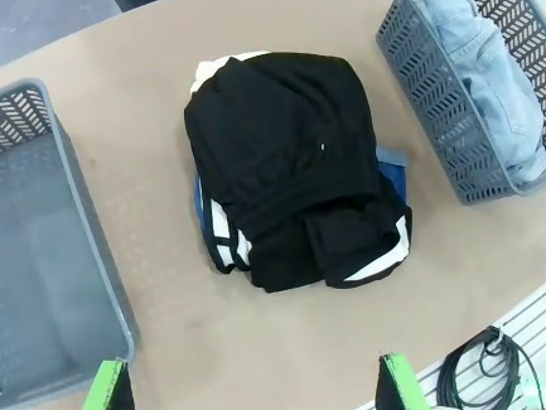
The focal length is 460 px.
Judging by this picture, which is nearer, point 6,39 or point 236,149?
point 236,149

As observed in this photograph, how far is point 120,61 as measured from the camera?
0.551 metres

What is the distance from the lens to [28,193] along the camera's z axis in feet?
1.634

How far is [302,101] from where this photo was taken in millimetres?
457

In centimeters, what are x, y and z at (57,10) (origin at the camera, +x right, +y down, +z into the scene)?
(-79.5, -73.9, 147.0)

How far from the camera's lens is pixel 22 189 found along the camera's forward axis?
1.631ft

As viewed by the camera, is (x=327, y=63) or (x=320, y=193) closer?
(x=320, y=193)

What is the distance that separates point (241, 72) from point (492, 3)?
1.476 ft

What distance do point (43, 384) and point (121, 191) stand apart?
0.252 meters

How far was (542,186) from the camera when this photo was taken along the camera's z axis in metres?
0.477

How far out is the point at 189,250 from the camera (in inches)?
20.58

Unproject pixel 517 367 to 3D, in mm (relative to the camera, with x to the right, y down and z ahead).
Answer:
(449, 288, 708)

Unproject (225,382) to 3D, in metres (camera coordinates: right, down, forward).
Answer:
(-0.054, 0.207, 0.501)

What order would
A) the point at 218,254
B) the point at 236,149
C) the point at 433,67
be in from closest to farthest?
1. the point at 236,149
2. the point at 218,254
3. the point at 433,67

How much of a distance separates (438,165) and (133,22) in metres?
0.457

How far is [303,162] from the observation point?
0.453m

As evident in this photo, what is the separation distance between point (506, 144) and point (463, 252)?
16.4 centimetres

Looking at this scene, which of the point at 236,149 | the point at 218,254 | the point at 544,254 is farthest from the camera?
the point at 544,254

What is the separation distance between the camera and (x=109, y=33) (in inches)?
21.90

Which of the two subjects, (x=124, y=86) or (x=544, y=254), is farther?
(x=544, y=254)

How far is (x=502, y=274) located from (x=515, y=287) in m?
0.031

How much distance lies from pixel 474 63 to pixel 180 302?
1.477 feet

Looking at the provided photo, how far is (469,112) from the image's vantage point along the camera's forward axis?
49.2 cm
